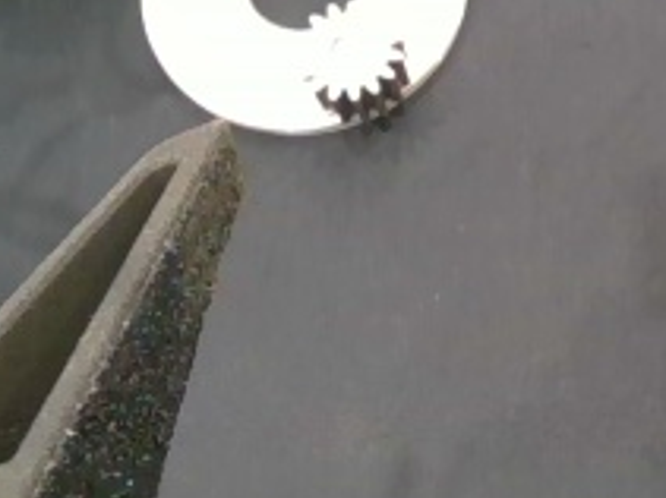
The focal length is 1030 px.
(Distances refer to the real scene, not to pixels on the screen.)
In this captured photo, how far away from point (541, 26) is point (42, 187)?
21.3cm

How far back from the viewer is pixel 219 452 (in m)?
0.400

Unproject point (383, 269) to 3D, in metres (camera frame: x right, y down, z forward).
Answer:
(0.021, 0.008, 0.405)

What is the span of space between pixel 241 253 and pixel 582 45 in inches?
6.37

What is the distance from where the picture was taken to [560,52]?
41.3 centimetres

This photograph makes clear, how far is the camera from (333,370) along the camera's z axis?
399 millimetres

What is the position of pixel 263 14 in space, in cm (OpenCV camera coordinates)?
(-2.8, -10.0, 44.3)

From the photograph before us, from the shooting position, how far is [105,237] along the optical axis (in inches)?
4.24

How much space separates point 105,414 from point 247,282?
322 millimetres

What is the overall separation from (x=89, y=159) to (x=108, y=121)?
0.057ft

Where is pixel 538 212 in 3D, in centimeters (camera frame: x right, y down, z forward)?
(8.1, -1.4, 39.8)

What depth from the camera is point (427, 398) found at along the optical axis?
38.8cm

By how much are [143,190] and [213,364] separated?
30.1cm

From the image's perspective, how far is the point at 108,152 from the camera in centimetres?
44.1

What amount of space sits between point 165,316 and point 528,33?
1.118 feet

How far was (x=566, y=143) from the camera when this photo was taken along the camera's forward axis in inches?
15.84

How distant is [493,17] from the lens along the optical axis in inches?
16.62

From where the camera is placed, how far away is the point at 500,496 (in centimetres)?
37.4
